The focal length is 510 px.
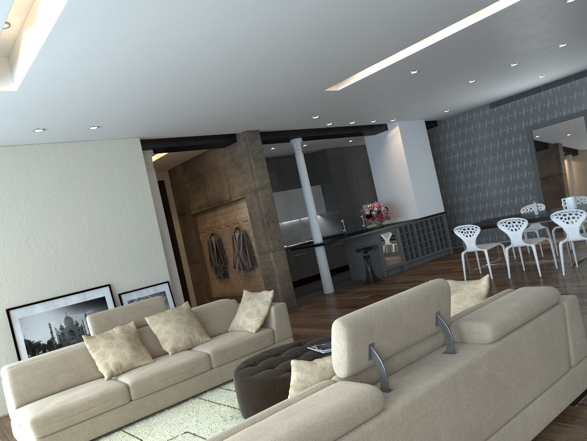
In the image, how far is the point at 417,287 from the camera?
250cm

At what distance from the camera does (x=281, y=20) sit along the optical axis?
161 inches

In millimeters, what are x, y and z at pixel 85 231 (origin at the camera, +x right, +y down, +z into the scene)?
(-2608, 140, 6381)

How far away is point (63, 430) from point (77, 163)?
3.55 m

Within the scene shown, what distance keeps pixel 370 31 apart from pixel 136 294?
14.2 ft

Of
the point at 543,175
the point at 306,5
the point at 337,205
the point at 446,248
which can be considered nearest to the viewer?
the point at 306,5

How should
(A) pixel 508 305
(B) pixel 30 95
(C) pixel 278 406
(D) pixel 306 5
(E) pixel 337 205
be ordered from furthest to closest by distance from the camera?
(E) pixel 337 205
(B) pixel 30 95
(D) pixel 306 5
(A) pixel 508 305
(C) pixel 278 406

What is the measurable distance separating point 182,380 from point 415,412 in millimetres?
2989

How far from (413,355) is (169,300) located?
4931 mm

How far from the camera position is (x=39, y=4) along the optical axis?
3500mm

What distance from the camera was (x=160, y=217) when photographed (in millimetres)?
7469

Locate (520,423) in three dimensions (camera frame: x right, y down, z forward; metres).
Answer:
(1.13, 1.01, 2.53)

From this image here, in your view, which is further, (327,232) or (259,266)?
(327,232)

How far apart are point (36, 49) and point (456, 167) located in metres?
9.81

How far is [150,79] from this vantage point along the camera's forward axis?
479 centimetres

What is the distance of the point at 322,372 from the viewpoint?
7.41 ft

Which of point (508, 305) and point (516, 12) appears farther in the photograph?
point (516, 12)

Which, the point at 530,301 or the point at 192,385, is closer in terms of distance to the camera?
the point at 530,301

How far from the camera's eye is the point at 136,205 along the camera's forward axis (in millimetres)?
6836

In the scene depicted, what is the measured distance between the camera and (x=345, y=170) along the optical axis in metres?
12.7

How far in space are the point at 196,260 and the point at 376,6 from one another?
6927mm

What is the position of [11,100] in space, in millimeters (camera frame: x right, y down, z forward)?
(-2526, -1069, 4549)

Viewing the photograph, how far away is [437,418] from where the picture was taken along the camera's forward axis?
2.15 metres
